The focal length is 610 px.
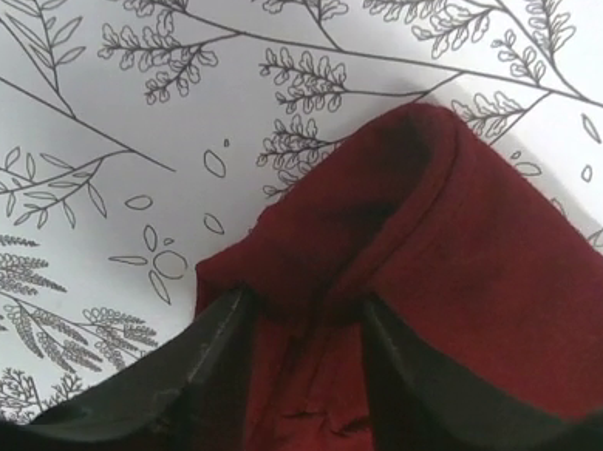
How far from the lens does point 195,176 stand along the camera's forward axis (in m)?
0.140

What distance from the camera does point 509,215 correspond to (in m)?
0.132

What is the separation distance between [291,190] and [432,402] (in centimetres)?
7.1

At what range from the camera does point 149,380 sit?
89 millimetres

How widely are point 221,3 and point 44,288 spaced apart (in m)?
0.084

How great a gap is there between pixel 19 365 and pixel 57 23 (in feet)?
0.304

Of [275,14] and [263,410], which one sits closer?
[275,14]

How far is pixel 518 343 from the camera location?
14.5cm

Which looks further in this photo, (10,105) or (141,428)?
(10,105)

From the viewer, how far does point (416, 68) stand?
0.422 feet

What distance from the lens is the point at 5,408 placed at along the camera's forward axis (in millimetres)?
171

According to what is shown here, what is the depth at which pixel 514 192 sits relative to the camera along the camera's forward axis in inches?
5.23

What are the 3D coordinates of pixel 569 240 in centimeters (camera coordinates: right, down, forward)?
(6.2, 0.3, 13.9)

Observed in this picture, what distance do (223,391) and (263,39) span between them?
71 mm

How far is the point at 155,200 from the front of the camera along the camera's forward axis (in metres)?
0.143

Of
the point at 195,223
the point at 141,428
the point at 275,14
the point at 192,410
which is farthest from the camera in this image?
the point at 195,223

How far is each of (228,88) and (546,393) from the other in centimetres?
10.7

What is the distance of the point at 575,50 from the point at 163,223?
0.100 m

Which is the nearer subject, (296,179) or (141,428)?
(141,428)

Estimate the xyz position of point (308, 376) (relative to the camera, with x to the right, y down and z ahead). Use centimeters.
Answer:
(0.2, 3.8, 15.2)

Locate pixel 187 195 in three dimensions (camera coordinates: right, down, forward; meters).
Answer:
(-0.026, -0.007, 0.142)

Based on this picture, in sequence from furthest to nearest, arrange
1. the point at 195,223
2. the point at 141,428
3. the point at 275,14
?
the point at 195,223 > the point at 275,14 > the point at 141,428

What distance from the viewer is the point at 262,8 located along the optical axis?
0.406 ft
